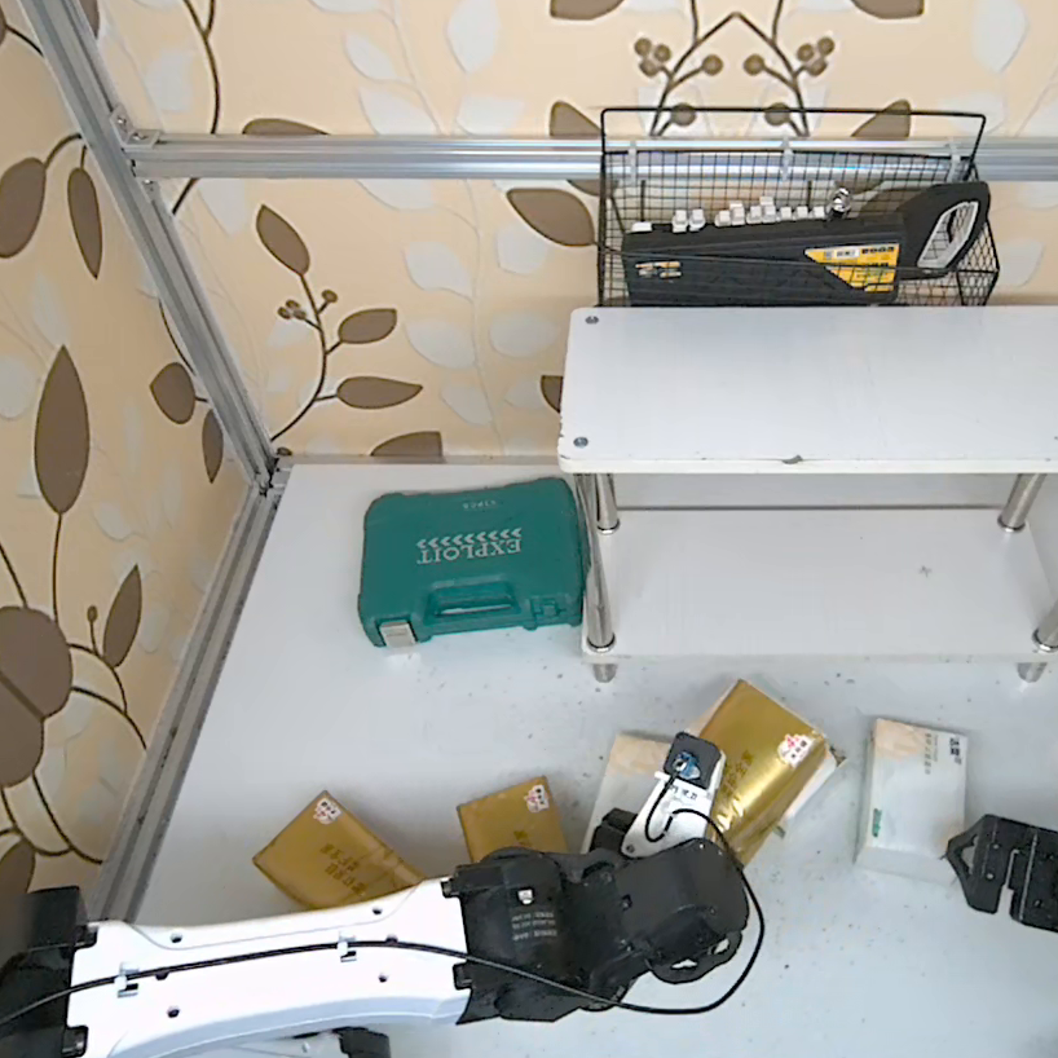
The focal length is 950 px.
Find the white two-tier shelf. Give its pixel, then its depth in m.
(1052, 402), 0.793 m
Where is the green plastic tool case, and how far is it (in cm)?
(488, 559), 106.9 cm
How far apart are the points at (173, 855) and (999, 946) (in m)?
0.78
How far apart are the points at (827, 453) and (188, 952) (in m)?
0.54
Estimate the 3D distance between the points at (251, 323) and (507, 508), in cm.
36.8
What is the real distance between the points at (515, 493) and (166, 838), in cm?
51.2
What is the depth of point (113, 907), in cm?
92.4
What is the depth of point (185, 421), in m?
1.11
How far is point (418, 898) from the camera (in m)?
0.50
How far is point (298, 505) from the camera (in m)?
1.21
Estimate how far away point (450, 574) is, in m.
1.06
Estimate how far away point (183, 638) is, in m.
1.12
